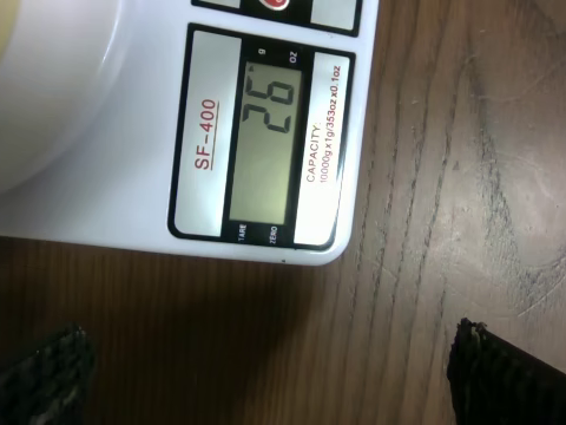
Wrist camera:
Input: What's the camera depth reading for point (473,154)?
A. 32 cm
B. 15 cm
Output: B
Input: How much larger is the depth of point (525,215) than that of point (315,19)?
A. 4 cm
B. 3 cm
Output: B
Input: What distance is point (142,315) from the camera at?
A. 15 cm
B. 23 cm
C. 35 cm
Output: A
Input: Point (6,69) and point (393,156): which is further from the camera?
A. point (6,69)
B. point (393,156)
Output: B
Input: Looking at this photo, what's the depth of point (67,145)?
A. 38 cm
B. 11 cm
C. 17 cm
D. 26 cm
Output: B
